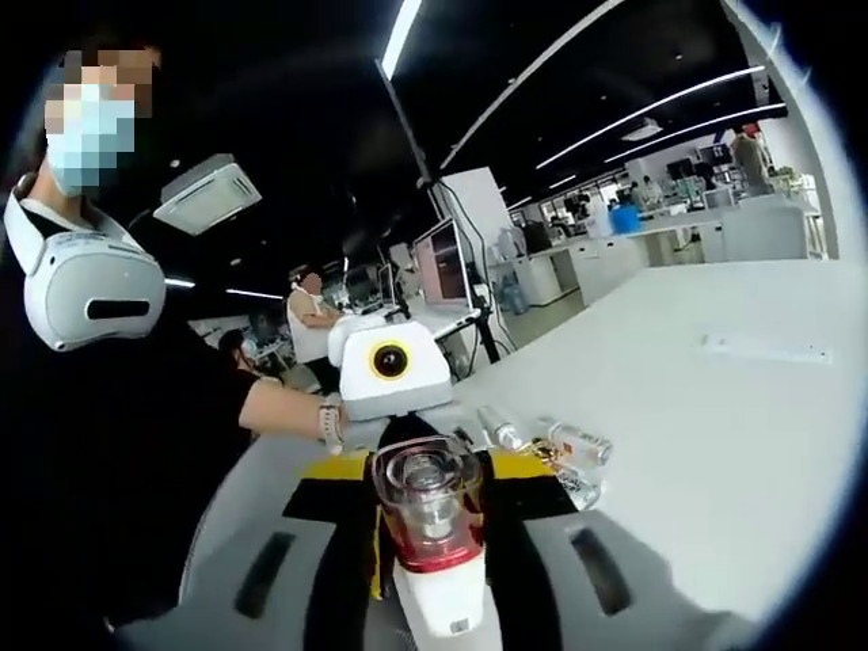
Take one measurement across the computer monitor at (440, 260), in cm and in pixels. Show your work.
Actual size ~ 21.7 cm
Endpoints: (435, 227), (447, 304)
Size in the image = sqrt((447 - 435)**2 + (304 - 227)**2) = 78 px
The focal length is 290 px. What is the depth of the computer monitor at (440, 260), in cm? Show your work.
Distance from the camera = focal length * actual size / size in the image = 290 * 21.7 / 78 = 80.7 cm
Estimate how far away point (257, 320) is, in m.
4.654
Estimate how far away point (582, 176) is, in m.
4.540
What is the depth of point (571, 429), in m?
0.307
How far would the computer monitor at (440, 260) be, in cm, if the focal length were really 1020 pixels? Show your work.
Distance from the camera = focal length * actual size / size in the image = 1020 * 21.7 / 78 = 283.8 cm
